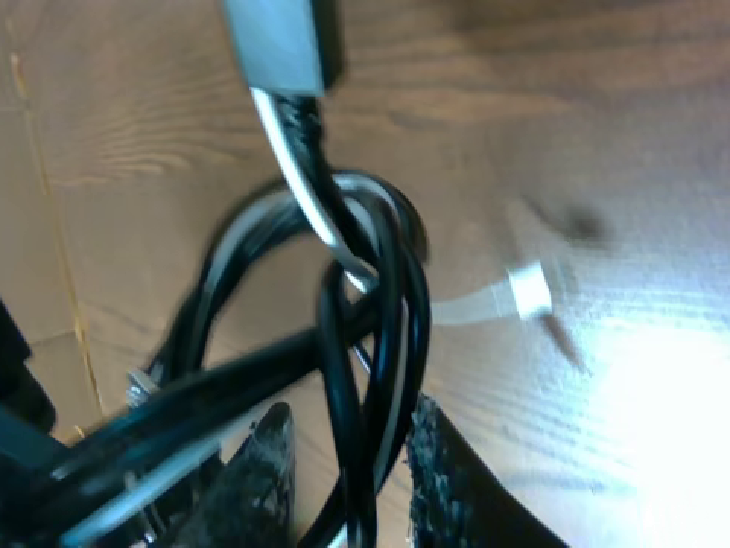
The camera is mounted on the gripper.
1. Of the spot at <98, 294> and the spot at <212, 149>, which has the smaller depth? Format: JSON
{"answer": "spot at <212, 149>"}
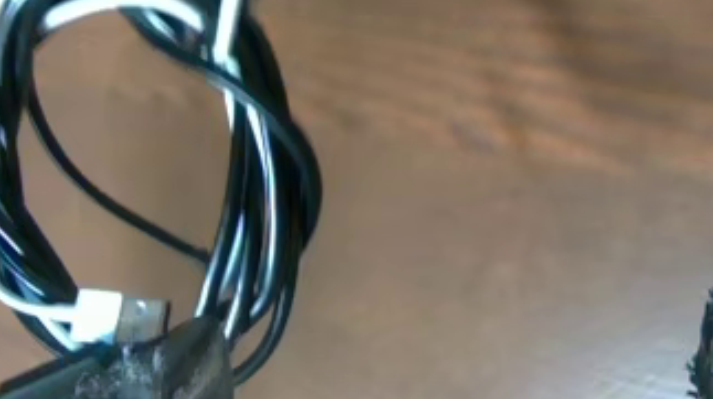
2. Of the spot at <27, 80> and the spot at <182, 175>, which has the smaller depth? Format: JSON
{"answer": "spot at <27, 80>"}
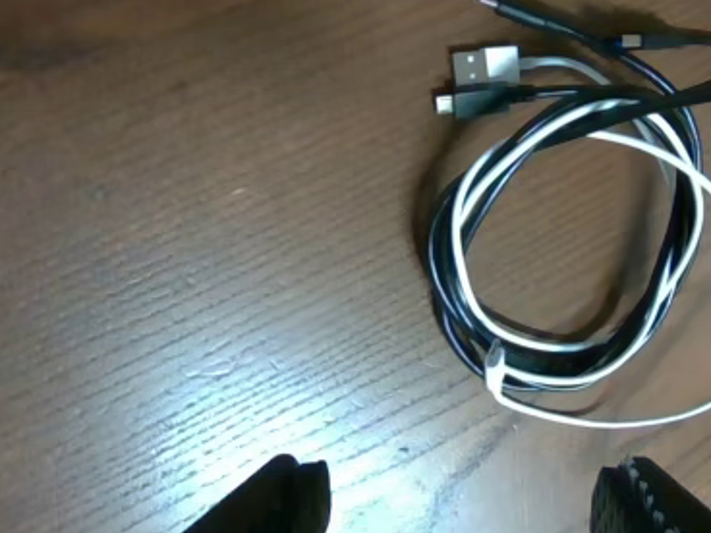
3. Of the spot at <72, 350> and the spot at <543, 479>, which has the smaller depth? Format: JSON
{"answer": "spot at <72, 350>"}
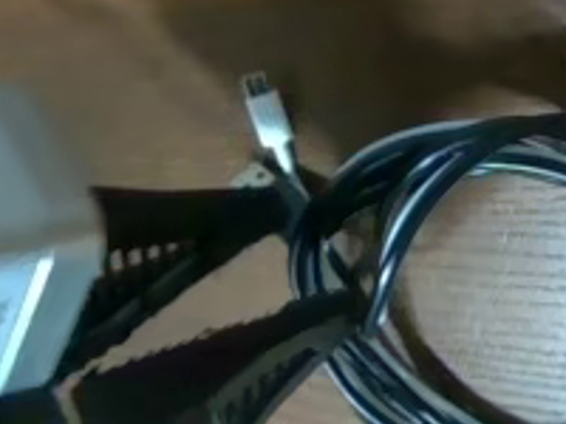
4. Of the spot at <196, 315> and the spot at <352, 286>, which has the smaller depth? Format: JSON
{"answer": "spot at <352, 286>"}
